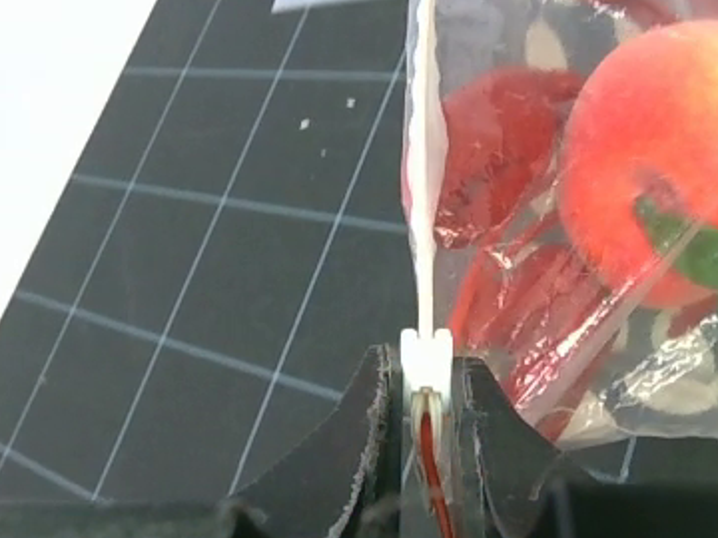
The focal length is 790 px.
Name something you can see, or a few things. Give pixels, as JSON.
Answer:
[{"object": "white zipper strip", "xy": [423, 160]}]

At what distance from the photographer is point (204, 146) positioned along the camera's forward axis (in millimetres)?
598

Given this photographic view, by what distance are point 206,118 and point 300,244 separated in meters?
0.164

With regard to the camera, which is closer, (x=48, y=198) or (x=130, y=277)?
(x=130, y=277)

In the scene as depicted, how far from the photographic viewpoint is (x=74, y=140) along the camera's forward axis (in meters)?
0.700

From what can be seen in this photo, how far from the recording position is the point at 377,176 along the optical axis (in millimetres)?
489

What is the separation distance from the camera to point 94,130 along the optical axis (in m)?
0.691

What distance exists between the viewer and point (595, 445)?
1.145 feet

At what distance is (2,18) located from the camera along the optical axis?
25.41 inches

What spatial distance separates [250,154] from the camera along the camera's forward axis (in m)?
0.565

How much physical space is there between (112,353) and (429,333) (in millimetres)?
464

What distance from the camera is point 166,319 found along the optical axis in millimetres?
545

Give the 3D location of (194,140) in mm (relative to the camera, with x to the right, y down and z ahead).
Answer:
(-122, -97, 608)

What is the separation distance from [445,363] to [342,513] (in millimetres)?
58

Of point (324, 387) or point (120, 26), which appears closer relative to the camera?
point (324, 387)

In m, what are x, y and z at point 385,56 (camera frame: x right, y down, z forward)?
(0.019, -0.142, 0.528)

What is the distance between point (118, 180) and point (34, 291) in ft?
0.359

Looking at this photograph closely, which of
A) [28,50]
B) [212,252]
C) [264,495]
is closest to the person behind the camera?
[264,495]
